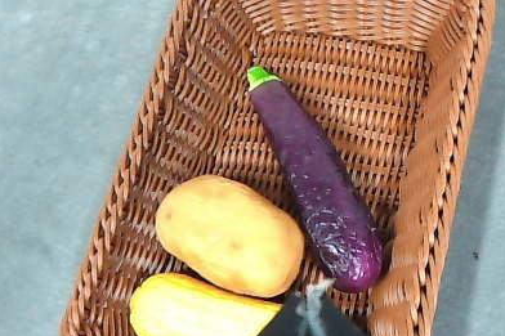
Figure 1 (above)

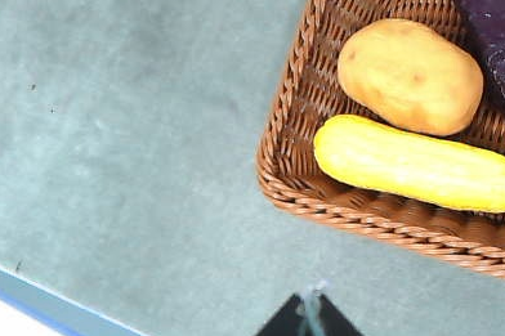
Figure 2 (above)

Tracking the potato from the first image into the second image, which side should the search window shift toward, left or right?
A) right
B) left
A
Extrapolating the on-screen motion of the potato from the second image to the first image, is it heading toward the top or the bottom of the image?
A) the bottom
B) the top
A
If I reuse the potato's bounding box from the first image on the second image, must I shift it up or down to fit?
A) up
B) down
A
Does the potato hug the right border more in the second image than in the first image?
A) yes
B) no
A
